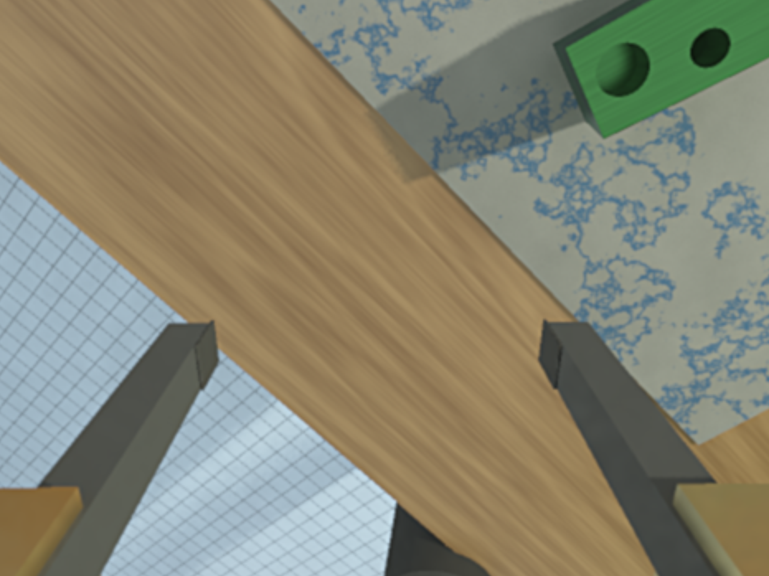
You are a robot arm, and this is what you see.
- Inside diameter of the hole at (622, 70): 0.020 meters
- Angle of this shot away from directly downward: 28°
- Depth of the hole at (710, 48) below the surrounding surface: 0.025 meters
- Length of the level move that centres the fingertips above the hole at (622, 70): 0.100 meters
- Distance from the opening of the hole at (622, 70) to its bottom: 0.021 meters
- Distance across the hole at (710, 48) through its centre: 0.014 meters
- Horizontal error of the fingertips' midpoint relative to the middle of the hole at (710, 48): 0.129 meters
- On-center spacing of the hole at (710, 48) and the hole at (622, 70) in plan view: 0.031 meters
